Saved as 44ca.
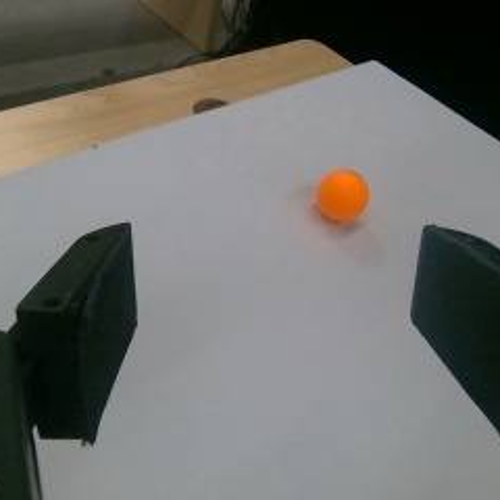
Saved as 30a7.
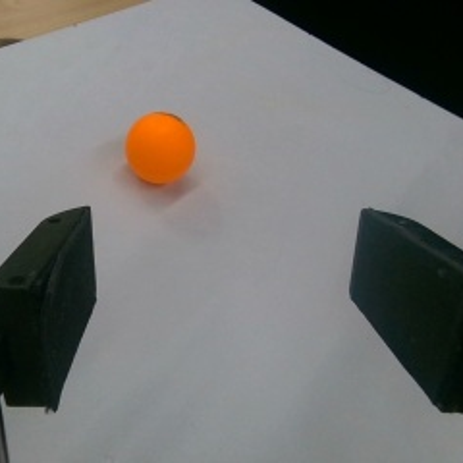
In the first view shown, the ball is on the right.
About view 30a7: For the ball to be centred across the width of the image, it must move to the right.
